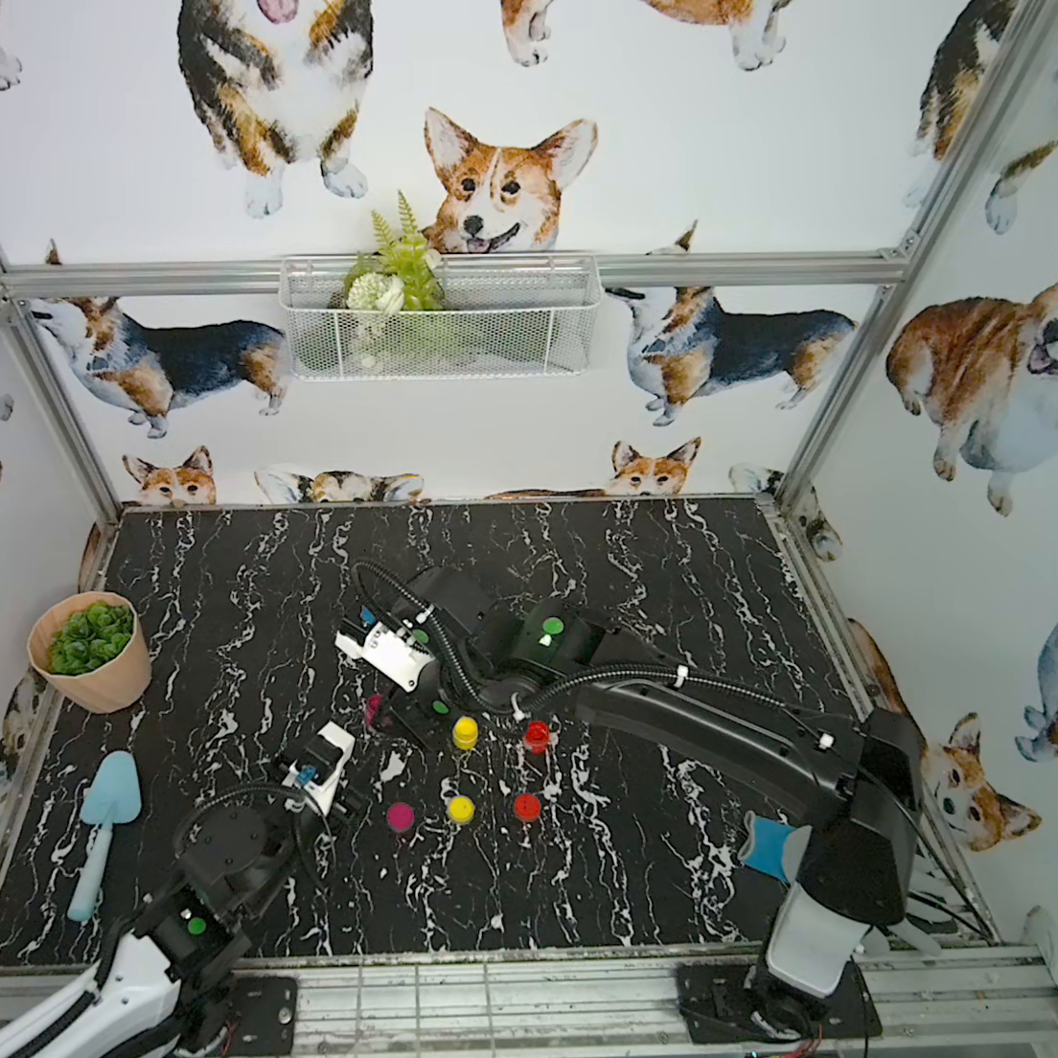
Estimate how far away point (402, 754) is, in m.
0.945
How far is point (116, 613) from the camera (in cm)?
95.4
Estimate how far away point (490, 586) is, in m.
1.128
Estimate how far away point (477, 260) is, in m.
0.958
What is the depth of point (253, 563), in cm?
116.4
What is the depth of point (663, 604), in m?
1.102
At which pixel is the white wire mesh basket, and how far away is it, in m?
(536, 312), 0.863 m
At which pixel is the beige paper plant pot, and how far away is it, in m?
(104, 687), 0.905 m
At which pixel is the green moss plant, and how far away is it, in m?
(94, 633), 0.927 m
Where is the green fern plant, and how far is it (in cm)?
(402, 273), 83.9 cm
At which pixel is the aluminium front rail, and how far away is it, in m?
(628, 1019), 0.756 m
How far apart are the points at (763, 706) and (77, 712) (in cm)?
87.8
